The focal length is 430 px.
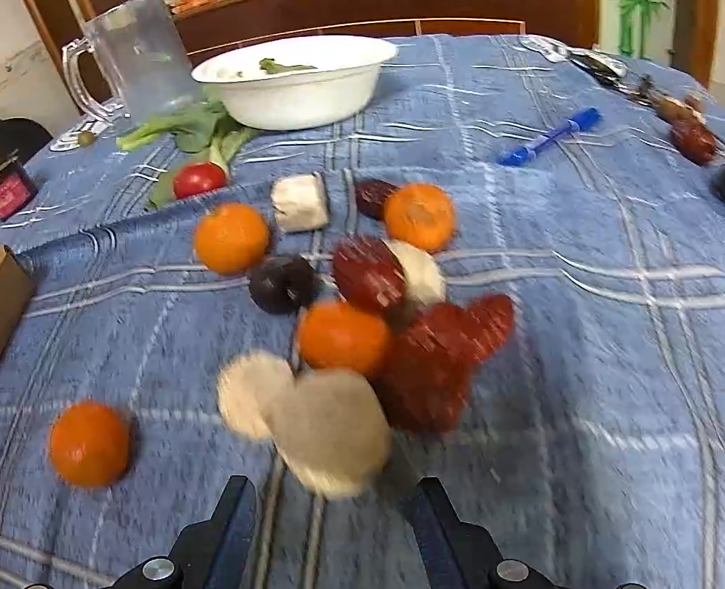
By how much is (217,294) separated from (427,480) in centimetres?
13.0

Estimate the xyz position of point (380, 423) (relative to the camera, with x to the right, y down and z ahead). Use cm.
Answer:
(0.5, 3.5, 11.3)

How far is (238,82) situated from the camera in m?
0.251

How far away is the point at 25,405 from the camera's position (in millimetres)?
165

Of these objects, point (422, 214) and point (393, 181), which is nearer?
point (422, 214)

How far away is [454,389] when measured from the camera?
0.400ft

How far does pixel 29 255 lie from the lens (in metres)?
0.244

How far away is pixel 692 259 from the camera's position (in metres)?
0.167

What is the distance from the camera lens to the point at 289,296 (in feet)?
0.553

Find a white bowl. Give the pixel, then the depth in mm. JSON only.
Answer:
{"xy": [296, 79], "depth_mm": 249}

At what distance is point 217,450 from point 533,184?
19.3 cm

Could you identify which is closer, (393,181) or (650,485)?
(650,485)

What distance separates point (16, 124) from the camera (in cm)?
94.4

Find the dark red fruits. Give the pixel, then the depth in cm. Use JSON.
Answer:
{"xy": [429, 348], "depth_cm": 12.6}

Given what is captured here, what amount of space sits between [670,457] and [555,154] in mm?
192

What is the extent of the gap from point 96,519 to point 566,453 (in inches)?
6.67

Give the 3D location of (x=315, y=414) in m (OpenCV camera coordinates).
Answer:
(-0.012, 0.032, 0.111)

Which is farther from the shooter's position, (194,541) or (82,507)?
(82,507)

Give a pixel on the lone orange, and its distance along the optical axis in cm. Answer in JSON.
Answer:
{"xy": [90, 444], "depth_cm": 12.2}

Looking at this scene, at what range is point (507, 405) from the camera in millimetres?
135
